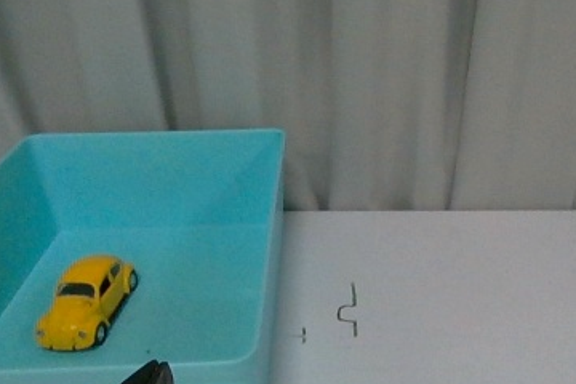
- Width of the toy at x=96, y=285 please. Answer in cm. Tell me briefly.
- The toy at x=96, y=285 is roughly 4.7 centimeters across.
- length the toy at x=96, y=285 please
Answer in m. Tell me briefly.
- The length of the toy at x=96, y=285 is about 0.078 meters.
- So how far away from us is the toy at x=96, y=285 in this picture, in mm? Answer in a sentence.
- The range from the camera to the toy at x=96, y=285 is 472 millimeters.
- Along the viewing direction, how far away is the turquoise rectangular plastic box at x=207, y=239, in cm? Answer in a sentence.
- The turquoise rectangular plastic box at x=207, y=239 lies at roughly 61.2 centimeters from the camera.
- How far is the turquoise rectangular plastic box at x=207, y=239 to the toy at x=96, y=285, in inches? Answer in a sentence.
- The segment joining the turquoise rectangular plastic box at x=207, y=239 and the toy at x=96, y=285 has a length of 6.0 inches.
